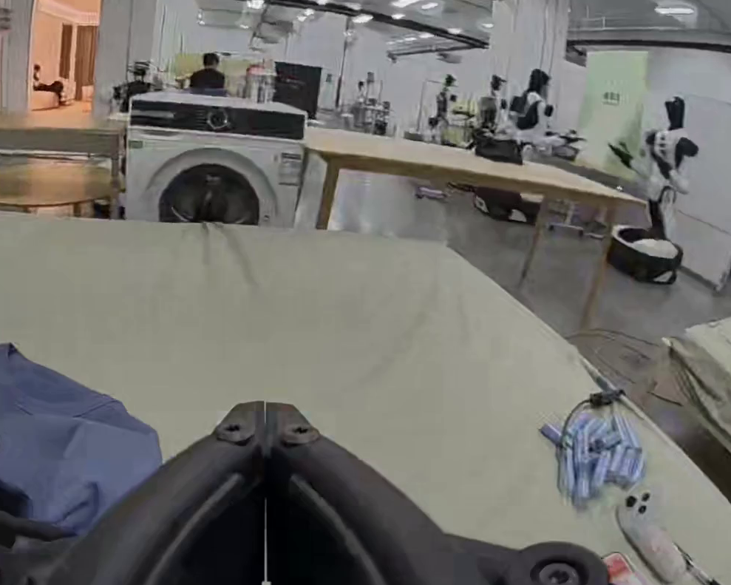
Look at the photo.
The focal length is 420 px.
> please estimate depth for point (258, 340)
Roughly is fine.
about 0.57m
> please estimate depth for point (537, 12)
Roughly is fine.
about 5.23m
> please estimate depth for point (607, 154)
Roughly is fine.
about 4.10m
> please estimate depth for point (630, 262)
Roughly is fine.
about 3.25m
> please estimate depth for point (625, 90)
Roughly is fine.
about 3.84m
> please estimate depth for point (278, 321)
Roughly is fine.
about 0.63m
